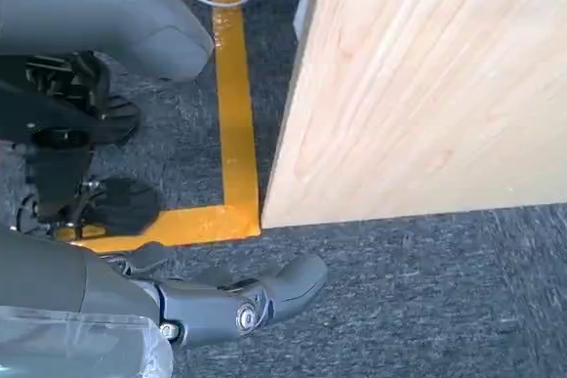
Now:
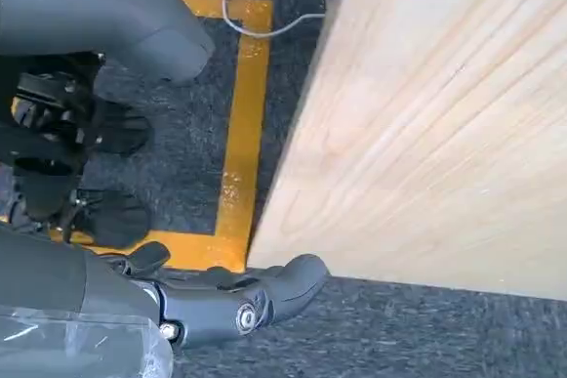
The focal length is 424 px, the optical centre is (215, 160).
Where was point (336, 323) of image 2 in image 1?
[359, 266]
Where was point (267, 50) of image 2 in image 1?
[241, 18]
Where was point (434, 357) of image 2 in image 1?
[458, 278]
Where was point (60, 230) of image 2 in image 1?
[71, 225]
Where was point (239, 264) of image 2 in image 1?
[254, 228]
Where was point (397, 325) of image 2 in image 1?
[417, 256]
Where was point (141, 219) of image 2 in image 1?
[149, 201]
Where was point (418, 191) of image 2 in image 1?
[427, 88]
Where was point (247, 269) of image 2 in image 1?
[262, 231]
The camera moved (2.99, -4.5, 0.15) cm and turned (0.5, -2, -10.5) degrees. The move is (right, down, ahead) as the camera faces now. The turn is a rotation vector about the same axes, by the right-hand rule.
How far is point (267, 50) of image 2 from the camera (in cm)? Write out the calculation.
Match in image 1: (241, 18)
Lens distortion: small
Without the rotation = (241, 18) rotated by (-0.5, 2, 10.5) degrees = (281, 30)
Shift in y = 30 − 50 = -20 px
Pixels from centre = 30 − 160 = -130 px
Depth = (focal length × move down − pixels from centre × move ahead) / shift = (424 × (-4.5) − (-130) × 0.15) / (-20) = (-1908 − (-19.5)) / (-20) = -1888.5 / (-20) = 94.4 cm
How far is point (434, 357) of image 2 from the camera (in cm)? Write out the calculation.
Match in image 1: (458, 278)
Lens distortion: small
Without the rotation = (458, 278) rotated by (-0.5, 2, 10.5) degrees = (452, 329)
Shift in y = 329 − 357 = -28 px
Pixels from centre = 329 − 160 = 169 px
Depth = (focal length × move down − pixels from centre × move ahead) / shift = (424 × (-4.5) − 169 × 0.15) / (-28) = (-1908 − 25.35) / (-28) = -1933.35 / (-28) = 69.0 cm
